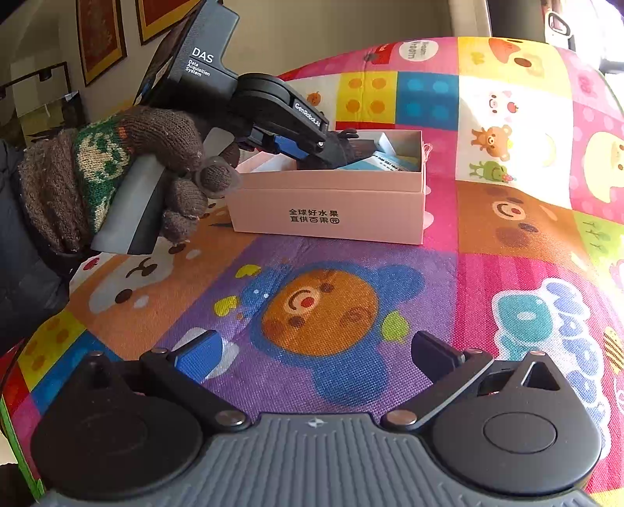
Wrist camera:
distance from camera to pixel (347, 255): 253 millimeters.
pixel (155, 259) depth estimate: 296 millimeters.
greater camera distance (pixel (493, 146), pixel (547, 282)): Pixel (493, 146).
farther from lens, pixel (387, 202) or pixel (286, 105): Pixel (387, 202).
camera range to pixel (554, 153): 309 millimeters.
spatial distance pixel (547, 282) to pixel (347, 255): 176 millimeters.
